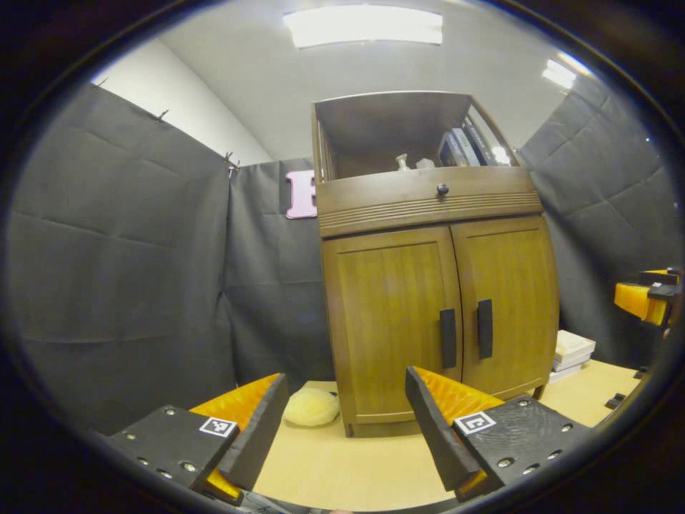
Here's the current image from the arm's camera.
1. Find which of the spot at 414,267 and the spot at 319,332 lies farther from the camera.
The spot at 319,332
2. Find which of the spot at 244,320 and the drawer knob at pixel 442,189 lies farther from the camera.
The spot at 244,320
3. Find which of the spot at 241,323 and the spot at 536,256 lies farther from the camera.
The spot at 241,323
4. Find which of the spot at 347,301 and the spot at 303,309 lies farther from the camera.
The spot at 303,309
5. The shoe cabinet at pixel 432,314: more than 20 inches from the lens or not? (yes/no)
No
